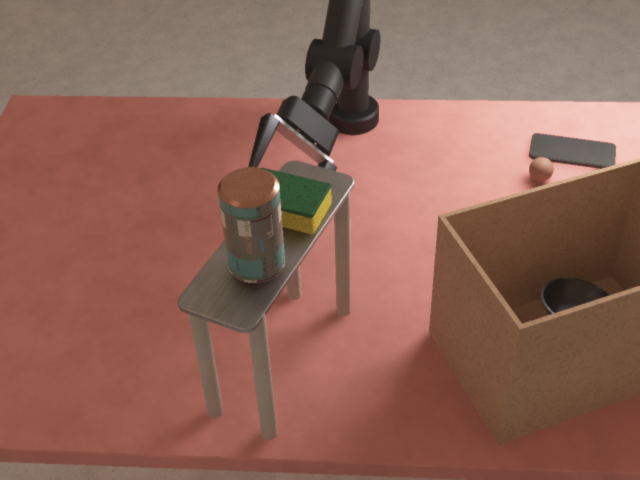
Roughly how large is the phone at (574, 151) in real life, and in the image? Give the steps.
Real size ≈ 14.1 cm
Endpoints: (530, 145), (615, 157)
Size in pixels = √((615 - 530)² + (157 - 145)²) = 86 px
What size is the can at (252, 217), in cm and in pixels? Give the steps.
Real size ≈ 13.2 cm
Endpoints: (245, 167), (261, 282)
Size in pixels = √((261 - 245)² + (282 - 167)²) = 116 px
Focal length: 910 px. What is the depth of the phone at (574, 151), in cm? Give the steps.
Distance from the camera = focal length × real size / size in pixels = 910 × 14.1 / 86 = 149.2 cm
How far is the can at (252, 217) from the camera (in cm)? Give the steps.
Distance from the camera = focal length × real size / size in pixels = 910 × 13.2 / 116 = 103.6 cm
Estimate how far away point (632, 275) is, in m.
1.292
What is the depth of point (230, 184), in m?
0.975
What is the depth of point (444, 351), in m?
1.240
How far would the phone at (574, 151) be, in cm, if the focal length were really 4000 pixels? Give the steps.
Distance from the camera = focal length × real size / size in pixels = 4000 × 14.1 / 86 = 655.8 cm
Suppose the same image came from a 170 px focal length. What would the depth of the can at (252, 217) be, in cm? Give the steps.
Distance from the camera = focal length × real size / size in pixels = 170 × 13.2 / 116 = 19.3 cm
